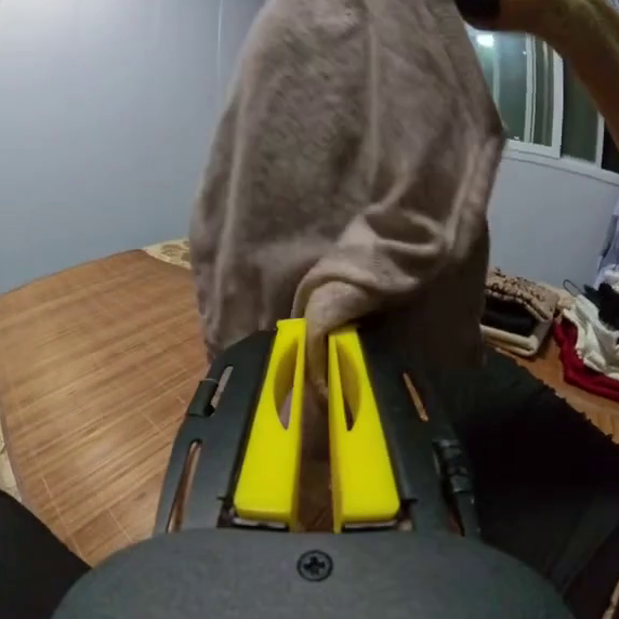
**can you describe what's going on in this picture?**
a gripper with yellow jaws is in a room with pale walls and a brown wood-look surface on the floor, with a soft piece of fabric hanging in front of it. someone's arm reaches in at the top right. there are piles of clothes off to the right, below a window.

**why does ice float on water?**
ice is less dense than liquid water because water expands when it freezes.

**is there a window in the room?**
yes, there's one at the upper right.

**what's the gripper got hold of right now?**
a grayish-brown piece of cloth

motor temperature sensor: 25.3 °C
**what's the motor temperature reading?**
25.3 °C

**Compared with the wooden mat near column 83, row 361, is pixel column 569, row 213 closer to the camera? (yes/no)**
No.

